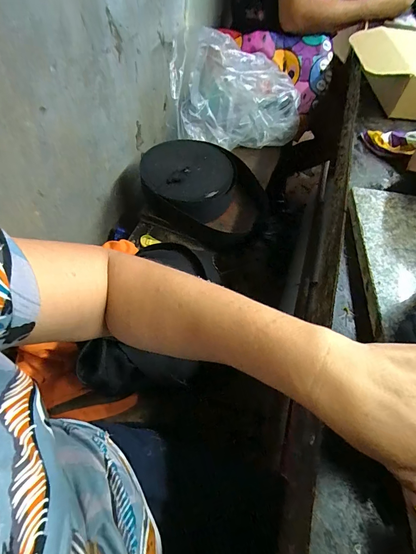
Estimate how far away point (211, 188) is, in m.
0.692
